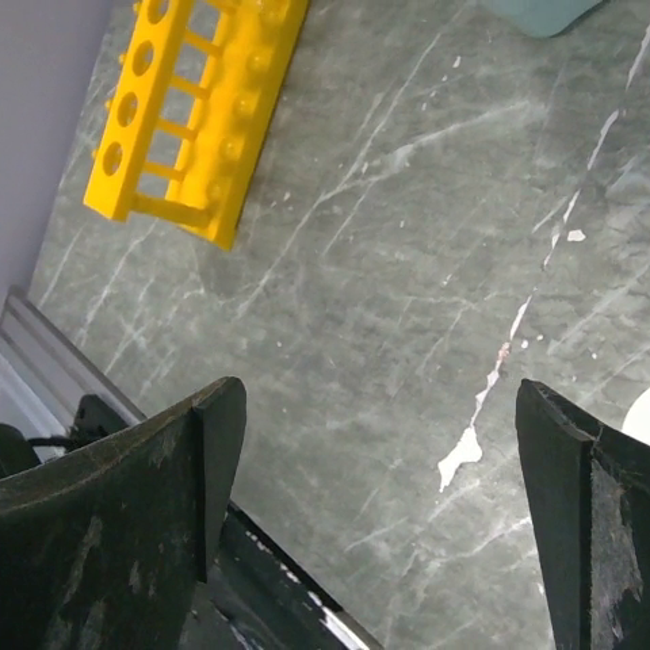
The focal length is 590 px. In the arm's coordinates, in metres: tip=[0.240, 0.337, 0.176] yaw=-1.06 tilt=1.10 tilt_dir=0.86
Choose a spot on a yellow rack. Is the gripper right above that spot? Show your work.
Yellow rack: at (233, 94)
Going straight down, the gripper lands at: (579, 396)
Error right in the picture ≈ -0.230 m
Error up in the picture ≈ 0.212 m
Picture right, in the arm's axes = (cos(yaw), sin(yaw)) = (cos(-1.06), sin(-1.06)) = (0.489, -0.872)
Picture up, in the arm's axes = (-sin(yaw), cos(yaw)) = (0.872, 0.489)
Move = error right * picture right + error up * picture up = -0.230 * (0.489, -0.872) + 0.212 * (0.872, 0.489) = (0.072, 0.304) m
Goal = tip + move = (0.240, 0.337) + (0.072, 0.304) = (0.312, 0.641) m
Length of the move = sqrt(0.072^2 + 0.304^2) = 0.312 m
Lined up (within 0.02 m)? 0.312 >= 0.02, so no
